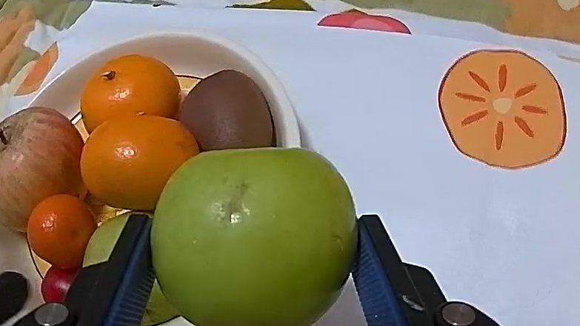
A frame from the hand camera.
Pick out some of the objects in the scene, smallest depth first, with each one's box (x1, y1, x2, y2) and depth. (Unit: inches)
1. orange fruit: [81, 115, 199, 211]; 7.7 in
2. orange fruit: [26, 193, 97, 270]; 7.9 in
3. orange fruit: [439, 50, 566, 169]; 9.3 in
4. orange fruit: [81, 55, 181, 132]; 9.6 in

